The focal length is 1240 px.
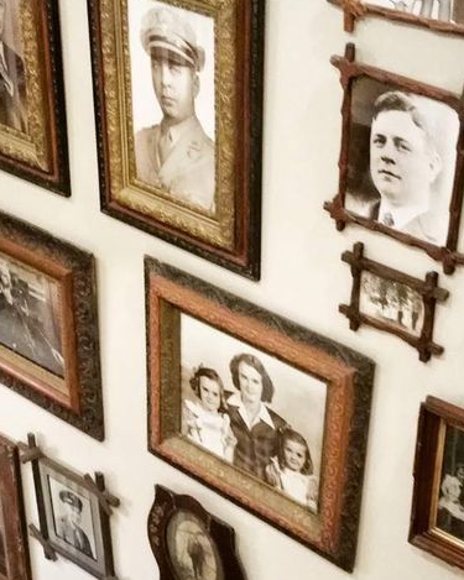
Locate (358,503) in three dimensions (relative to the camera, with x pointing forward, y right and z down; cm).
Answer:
(330, 34, 57)

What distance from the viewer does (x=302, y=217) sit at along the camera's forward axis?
3.09 meters

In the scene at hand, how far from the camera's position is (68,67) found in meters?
3.46

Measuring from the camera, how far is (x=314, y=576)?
3.53 metres

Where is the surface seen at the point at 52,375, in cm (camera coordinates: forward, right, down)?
(406, -59, 28)

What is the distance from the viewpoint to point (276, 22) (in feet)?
9.61

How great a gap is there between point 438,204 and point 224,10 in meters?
0.69

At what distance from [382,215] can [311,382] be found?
563mm

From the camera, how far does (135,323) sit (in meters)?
3.70

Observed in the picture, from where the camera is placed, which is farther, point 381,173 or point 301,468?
point 301,468

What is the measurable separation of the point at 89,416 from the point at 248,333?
866 millimetres

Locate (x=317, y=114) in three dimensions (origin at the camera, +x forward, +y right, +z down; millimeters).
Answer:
(2953, 198, -408)

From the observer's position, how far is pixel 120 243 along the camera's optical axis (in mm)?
3617

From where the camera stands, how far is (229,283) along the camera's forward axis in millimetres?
3374

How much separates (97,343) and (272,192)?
965 millimetres

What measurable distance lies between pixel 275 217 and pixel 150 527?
4.28 feet

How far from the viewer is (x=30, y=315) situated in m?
4.01

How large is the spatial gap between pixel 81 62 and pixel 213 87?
49 cm

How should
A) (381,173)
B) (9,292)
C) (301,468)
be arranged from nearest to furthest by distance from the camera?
(381,173), (301,468), (9,292)

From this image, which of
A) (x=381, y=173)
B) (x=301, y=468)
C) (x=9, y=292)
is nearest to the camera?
(x=381, y=173)

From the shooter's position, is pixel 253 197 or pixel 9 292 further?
pixel 9 292

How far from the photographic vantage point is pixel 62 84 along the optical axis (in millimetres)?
3490

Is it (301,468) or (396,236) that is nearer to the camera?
(396,236)
